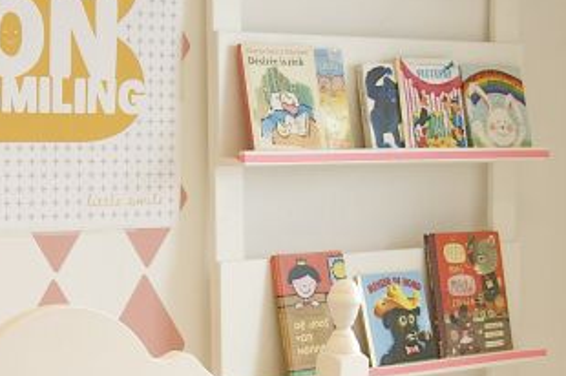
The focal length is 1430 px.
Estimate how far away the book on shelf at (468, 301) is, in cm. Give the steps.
Edge pixels: (459, 232), (475, 355)
True size ≈ 26.4 cm
Size in pixels = √((475 − 459)² + (355 − 232)²) = 124 px
Distance = focal length × true size ÷ size in pixels = 1430 × 26.4 ÷ 124 = 304.5 cm
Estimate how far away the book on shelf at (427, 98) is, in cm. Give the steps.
Edge pixels: (433, 60), (433, 150)
True size ≈ 18.3 cm
Size in pixels = 150 − 60 = 90 px
Distance = focal length × true size ÷ size in pixels = 1430 × 18.3 ÷ 90 = 290.8 cm
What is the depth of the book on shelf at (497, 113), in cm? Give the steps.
Edge pixels: (496, 68), (496, 149)
True size ≈ 17.1 cm
Size in pixels = 149 − 68 = 81 px
Distance = focal length × true size ÷ size in pixels = 1430 × 17.1 ÷ 81 = 301.9 cm
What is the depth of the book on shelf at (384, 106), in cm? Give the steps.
Edge pixels: (376, 62), (385, 149)
True size ≈ 17.4 cm
Size in pixels = √((385 − 376)² + (149 − 62)²) = 87 px
Distance = focal length × true size ÷ size in pixels = 1430 × 17.4 ÷ 87 = 286.0 cm
